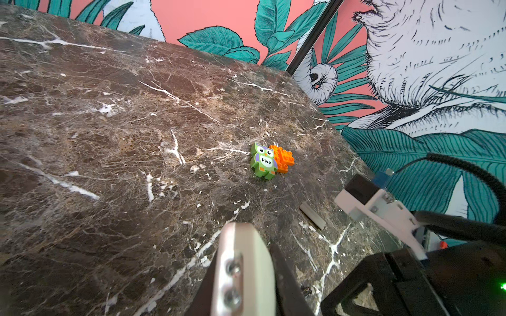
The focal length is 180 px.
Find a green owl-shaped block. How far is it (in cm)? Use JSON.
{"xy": [262, 162], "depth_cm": 35.3}
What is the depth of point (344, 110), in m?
0.73
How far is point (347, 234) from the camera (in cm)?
37.8
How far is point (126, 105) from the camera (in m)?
0.30
